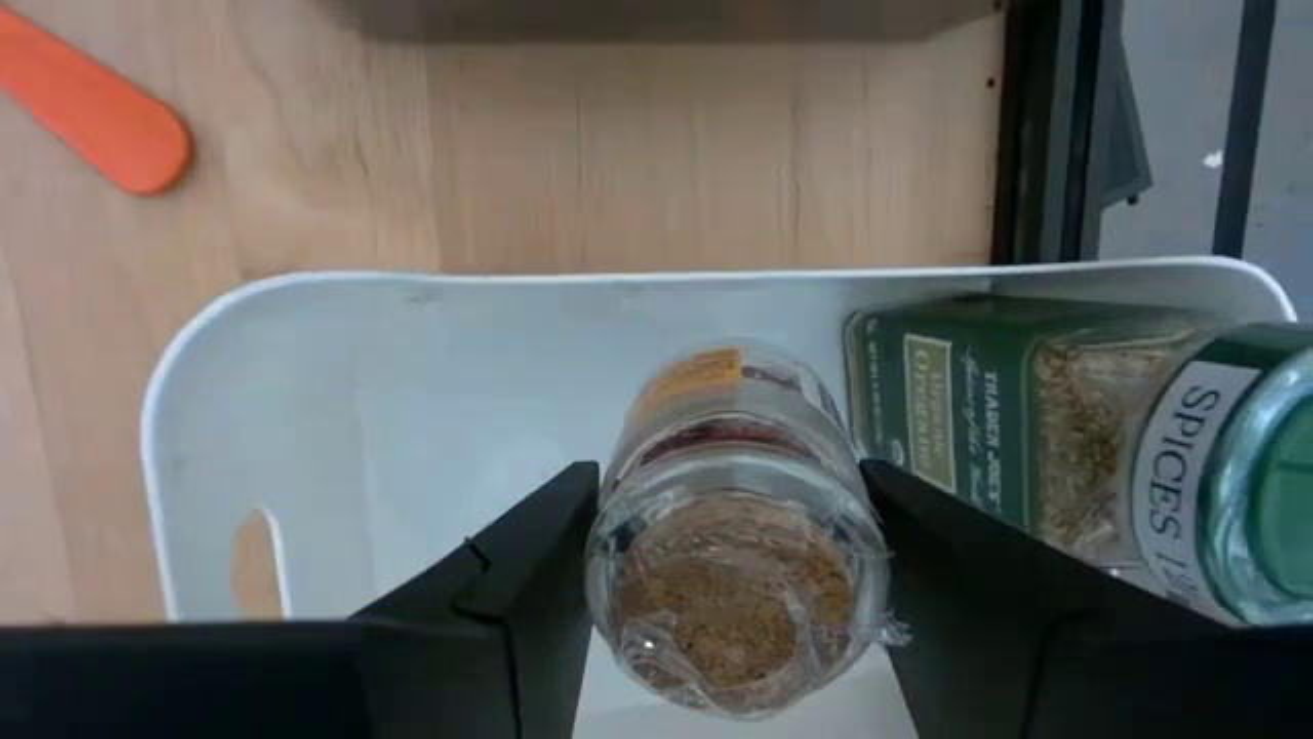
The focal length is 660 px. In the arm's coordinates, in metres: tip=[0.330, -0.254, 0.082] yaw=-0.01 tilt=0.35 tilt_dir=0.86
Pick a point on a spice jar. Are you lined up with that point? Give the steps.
Spice jar: at (733, 538)
Spot straight below the gripper: (723, 484)
Gap right in the image ~ -0.008 m
Gap up in the image ~ 0.001 m
Image right, in the arm's axes = (cos(yaw), sin(yaw)) = (cos(-0.01), sin(-0.01)) = (1.000, -0.010)
Image up, in the arm's axes = (-sin(yaw), cos(yaw)) = (0.010, 1.000)
Move = gap right * image right + gap up * image up = -0.008 * (1.000, -0.010) + 0.001 * (0.010, 1.000) = (-0.008, 0.001) m
Target = tip + move = (0.330, -0.254) + (-0.008, 0.001) = (0.322, -0.253) m
Distance to move = sqrt((-0.008)**2 + 0.001**2) = 0.008 m
Lined up (within 0.02 m)? 0.008 < 0.02, so yes
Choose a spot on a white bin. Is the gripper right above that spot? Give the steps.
White bin: at (390, 391)
Spot straight below the gripper: (723, 484)
Gap right in the image ~ -0.064 m
Gap up in the image ~ 0.007 m
Image right, in the arm's axes = (cos(yaw), sin(yaw)) = (cos(-0.01), sin(-0.01)) = (1.000, -0.010)
Image up, in the arm's axes = (-sin(yaw), cos(yaw)) = (0.010, 1.000)
Move = gap right * image right + gap up * image up = -0.064 * (1.000, -0.010) + 0.007 * (0.010, 1.000) = (-0.064, 0.008) m
Target = tip + move = (0.330, -0.254) + (-0.064, 0.008) = (0.266, -0.246) m
Distance to move = sqrt((-0.064)**2 + 0.008**2) = 0.064 m
Lined up (within 0.02 m)? 0.064 >= 0.02, so no
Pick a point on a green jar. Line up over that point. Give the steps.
Green jar: at (985, 419)
Spot straight below the gripper: (723, 484)
Gap right in the image ~ 0.055 m
Gap up in the image ~ 0.008 m
Image right, in the arm's axes = (cos(yaw), sin(yaw)) = (cos(-0.01), sin(-0.01)) = (1.000, -0.010)
Image up, in the arm's axes = (-sin(yaw), cos(yaw)) = (0.010, 1.000)
Move = gap right * image right + gap up * image up = 0.055 * (1.000, -0.010) + 0.008 * (0.010, 1.000) = (0.055, 0.007) m
Target = tip + move = (0.330, -0.254) + (0.055, 0.007) = (0.385, -0.247) m
Distance to move = sqrt(0.055**2 + 0.007**2) = 0.055 m
Already lined up (within 0.02 m)? 0.055 >= 0.02, so no
